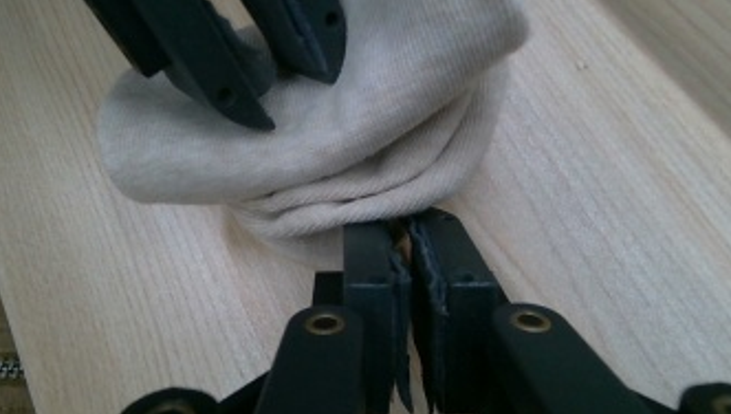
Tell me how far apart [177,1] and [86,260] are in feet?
0.263

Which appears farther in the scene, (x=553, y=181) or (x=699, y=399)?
(x=553, y=181)

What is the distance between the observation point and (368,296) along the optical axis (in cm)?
6.4

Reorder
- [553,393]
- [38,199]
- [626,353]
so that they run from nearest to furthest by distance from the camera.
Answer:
[553,393], [626,353], [38,199]

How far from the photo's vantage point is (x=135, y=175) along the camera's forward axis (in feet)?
0.289

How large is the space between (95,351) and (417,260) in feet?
0.286

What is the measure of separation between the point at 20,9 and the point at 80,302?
0.324 ft

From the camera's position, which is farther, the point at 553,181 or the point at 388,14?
the point at 553,181

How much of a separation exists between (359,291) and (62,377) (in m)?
0.092

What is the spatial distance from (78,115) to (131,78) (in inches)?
2.12

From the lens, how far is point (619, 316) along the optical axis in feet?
0.348

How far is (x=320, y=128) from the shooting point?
3.28 inches

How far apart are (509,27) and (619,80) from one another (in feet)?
0.224

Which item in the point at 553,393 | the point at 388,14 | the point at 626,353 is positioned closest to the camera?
the point at 553,393

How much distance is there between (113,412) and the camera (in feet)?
0.357

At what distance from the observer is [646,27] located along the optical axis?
12.7 cm

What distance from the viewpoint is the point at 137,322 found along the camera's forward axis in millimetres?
115

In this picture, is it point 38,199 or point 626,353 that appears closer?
point 626,353

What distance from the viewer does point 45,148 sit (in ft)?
0.433

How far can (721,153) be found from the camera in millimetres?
115

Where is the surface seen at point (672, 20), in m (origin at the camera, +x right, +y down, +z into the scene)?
(0.080, -0.049, 0.127)

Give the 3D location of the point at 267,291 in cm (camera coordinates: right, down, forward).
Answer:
(-2.4, 2.0, 11.4)

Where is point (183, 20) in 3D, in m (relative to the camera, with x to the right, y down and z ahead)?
(-0.028, -0.028, 0.072)
